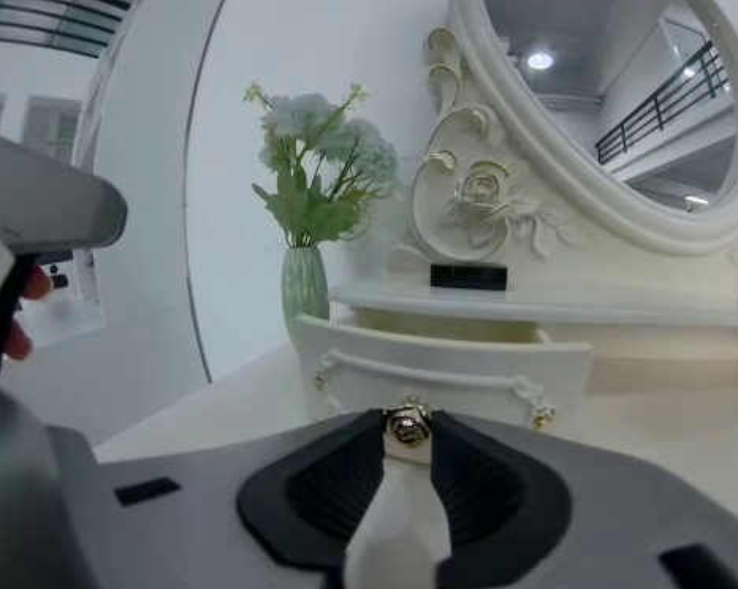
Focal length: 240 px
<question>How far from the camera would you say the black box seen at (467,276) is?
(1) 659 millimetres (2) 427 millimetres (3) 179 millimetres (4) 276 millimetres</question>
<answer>(3)</answer>
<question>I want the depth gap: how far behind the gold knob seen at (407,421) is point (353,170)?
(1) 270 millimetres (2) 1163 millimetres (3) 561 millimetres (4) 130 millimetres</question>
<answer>(4)</answer>
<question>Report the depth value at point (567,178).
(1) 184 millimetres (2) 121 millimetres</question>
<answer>(1)</answer>
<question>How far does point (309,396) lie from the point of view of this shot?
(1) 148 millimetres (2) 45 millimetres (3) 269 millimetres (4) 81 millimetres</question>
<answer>(1)</answer>
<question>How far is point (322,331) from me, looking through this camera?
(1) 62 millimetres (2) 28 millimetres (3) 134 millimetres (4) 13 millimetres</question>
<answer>(3)</answer>
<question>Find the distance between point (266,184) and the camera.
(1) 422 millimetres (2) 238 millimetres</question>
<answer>(1)</answer>
